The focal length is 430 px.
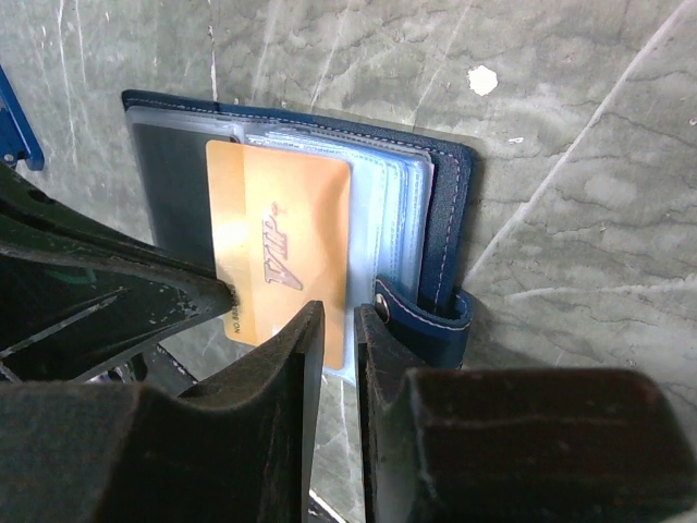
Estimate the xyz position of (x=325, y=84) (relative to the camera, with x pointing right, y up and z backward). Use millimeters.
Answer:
(-10, 56, -138)

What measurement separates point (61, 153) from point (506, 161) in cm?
36.0

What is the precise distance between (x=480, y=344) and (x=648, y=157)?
2.70 inches

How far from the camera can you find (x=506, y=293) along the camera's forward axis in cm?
12.0

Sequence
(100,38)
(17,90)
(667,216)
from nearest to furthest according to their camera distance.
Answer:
(667,216)
(100,38)
(17,90)

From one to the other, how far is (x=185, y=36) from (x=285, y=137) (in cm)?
8.3

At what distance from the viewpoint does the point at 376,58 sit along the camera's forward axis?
12.3 centimetres

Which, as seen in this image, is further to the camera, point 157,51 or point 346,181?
point 157,51

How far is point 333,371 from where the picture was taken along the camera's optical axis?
171mm

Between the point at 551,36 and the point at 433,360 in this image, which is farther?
the point at 433,360

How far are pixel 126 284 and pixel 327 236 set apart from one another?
0.08 metres

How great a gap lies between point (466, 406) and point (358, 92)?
0.12m

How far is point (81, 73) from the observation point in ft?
0.86

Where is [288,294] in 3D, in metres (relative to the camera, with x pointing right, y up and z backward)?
(-0.026, -0.014, -0.165)

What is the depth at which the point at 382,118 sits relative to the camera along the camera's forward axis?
0.13 m

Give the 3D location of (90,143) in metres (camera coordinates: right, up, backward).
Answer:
(-0.181, 0.078, -0.288)

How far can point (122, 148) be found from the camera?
258 millimetres

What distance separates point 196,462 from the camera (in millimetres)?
42

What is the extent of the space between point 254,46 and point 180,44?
5.1 centimetres

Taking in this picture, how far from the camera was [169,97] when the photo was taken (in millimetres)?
178

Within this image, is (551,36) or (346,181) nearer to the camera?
(551,36)

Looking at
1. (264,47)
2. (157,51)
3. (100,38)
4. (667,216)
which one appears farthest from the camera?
(100,38)

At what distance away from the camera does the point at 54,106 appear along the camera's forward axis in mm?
312
